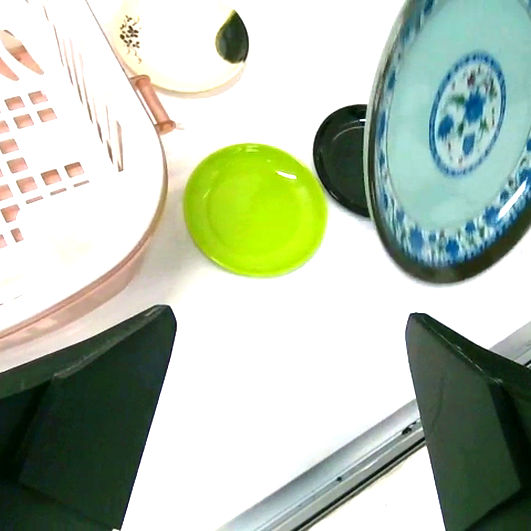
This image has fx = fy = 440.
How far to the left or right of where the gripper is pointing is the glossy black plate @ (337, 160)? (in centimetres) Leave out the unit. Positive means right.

4.1

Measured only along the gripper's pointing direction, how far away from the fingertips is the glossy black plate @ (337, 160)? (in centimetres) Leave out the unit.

33.8

